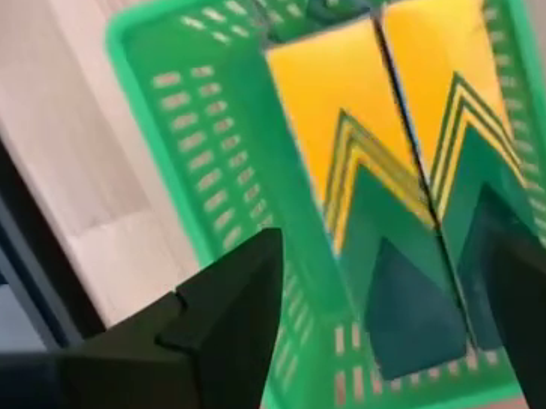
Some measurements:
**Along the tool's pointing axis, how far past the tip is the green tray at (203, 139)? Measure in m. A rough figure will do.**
around 0.05 m

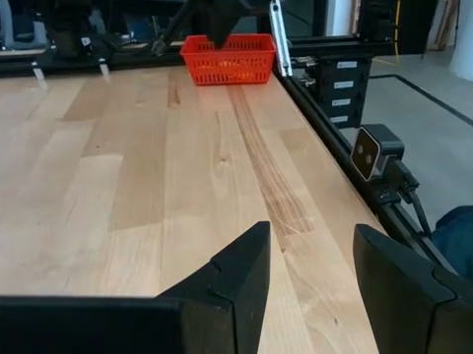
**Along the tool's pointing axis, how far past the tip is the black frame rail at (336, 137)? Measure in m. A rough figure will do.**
around 0.30 m

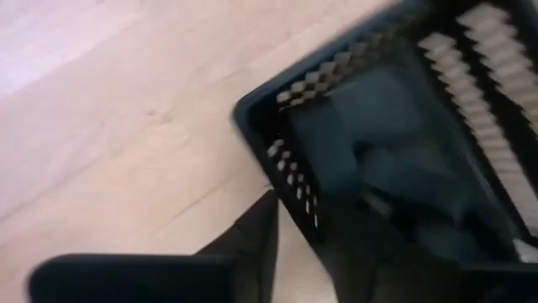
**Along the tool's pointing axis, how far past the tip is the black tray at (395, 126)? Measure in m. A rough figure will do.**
around 0.04 m

